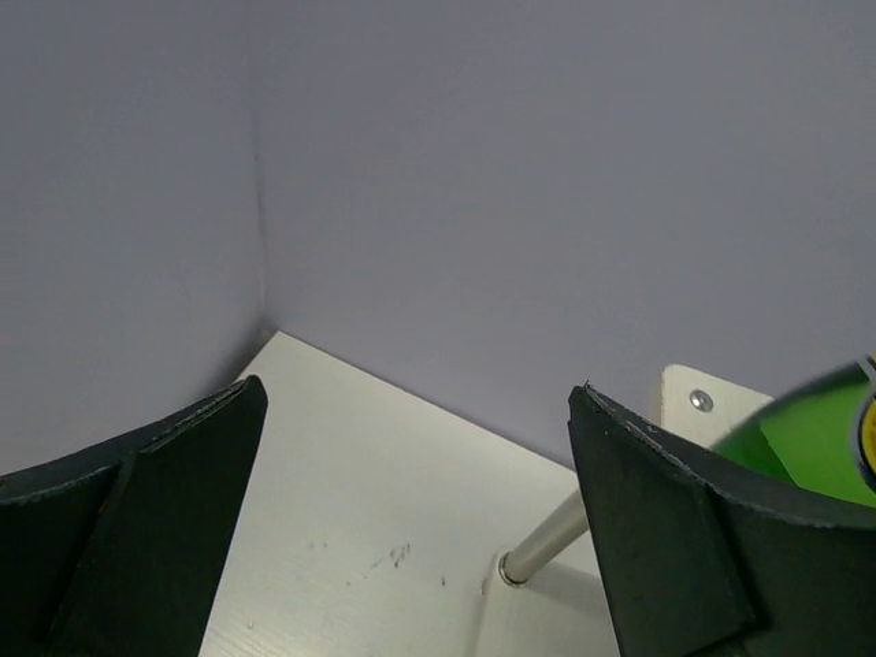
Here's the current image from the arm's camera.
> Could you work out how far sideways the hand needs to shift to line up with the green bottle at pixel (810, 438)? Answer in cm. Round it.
Right: 10 centimeters
